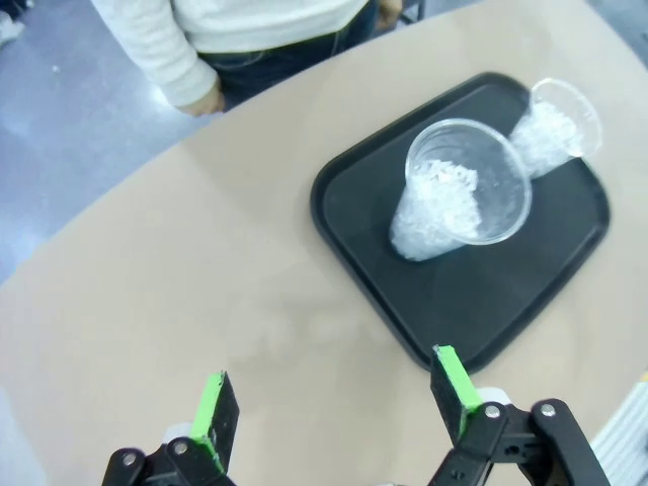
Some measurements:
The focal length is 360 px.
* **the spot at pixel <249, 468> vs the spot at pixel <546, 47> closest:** The spot at pixel <249, 468>
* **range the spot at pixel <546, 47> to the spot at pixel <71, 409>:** 855 mm
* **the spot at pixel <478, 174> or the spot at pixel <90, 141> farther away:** The spot at pixel <90, 141>
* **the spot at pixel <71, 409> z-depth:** 326 mm
